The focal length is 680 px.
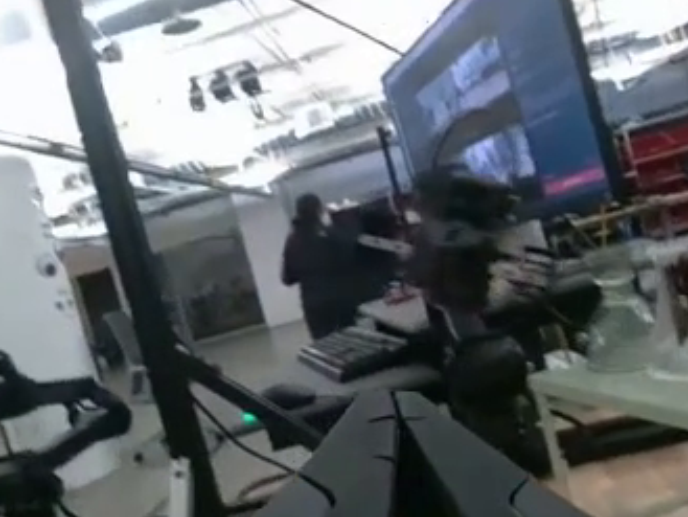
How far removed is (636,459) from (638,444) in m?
0.034

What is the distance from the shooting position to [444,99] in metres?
1.397

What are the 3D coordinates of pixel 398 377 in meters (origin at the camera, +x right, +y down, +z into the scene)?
(0.091, 0.201, 1.132)

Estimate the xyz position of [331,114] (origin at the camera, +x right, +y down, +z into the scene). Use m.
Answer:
(-0.090, -1.003, 4.823)

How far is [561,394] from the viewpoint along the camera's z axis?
1.747 feet

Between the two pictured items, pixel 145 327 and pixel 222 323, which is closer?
pixel 145 327

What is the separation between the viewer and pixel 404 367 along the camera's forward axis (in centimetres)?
118.9

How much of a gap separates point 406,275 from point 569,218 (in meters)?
0.572

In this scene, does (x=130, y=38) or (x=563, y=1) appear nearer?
(x=563, y=1)

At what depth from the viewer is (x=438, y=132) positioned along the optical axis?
1460 mm

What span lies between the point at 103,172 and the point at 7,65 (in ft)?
12.191

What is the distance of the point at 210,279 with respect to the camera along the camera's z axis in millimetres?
4821

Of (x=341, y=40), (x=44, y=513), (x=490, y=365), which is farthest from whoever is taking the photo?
(x=341, y=40)

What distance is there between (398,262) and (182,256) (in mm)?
4333

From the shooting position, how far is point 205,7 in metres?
4.174

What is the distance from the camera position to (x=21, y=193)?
14.209 ft

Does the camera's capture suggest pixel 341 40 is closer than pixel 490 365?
No

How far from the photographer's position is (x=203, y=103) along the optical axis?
15.646ft

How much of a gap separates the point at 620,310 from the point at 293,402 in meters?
0.660

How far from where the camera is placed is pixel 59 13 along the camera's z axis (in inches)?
31.23

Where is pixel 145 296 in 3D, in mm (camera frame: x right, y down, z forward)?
(-234, 45, 794)

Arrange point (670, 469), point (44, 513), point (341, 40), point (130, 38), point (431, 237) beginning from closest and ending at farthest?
point (431, 237) < point (670, 469) < point (44, 513) < point (130, 38) < point (341, 40)

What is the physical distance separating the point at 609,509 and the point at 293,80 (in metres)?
4.465
